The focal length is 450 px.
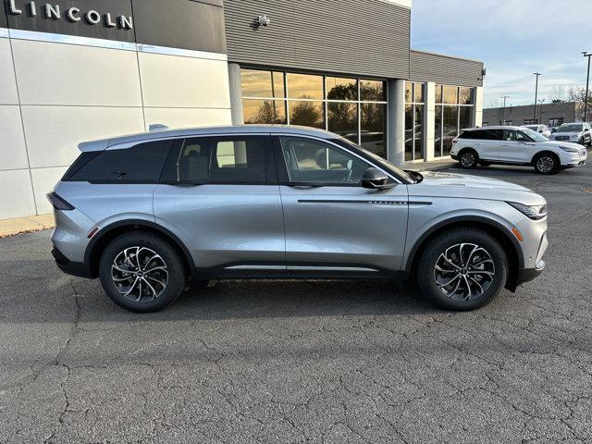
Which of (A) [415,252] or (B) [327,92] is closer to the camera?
(A) [415,252]

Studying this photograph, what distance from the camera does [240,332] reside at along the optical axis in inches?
157

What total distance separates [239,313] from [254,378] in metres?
1.25

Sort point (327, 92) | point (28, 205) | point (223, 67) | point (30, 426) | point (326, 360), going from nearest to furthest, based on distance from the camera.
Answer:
point (30, 426) < point (326, 360) < point (28, 205) < point (223, 67) < point (327, 92)

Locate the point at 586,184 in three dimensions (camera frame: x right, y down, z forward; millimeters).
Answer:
(8624, -1111, 13234)

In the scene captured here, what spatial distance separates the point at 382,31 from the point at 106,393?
17588 millimetres

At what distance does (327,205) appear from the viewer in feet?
13.6

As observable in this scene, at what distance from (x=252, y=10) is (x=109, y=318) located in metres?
11.4

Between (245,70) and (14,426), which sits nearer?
(14,426)

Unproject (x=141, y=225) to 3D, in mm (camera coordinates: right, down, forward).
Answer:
(-1482, 31, 4297)

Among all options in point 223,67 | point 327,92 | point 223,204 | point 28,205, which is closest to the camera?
point 223,204

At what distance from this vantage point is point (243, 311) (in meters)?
4.45

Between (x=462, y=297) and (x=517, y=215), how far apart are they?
35.8 inches

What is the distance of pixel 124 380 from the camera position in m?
3.23

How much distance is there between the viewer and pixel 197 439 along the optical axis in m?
2.59

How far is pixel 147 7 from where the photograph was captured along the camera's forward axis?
10641 millimetres

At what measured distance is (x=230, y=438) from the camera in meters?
2.58

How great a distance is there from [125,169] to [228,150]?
1040 millimetres

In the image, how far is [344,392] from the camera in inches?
119

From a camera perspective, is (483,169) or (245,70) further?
(483,169)

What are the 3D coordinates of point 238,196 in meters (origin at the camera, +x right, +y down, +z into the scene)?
(-0.55, -0.24, 4.21)

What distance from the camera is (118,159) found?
14.5ft

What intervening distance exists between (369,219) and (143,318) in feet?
7.78
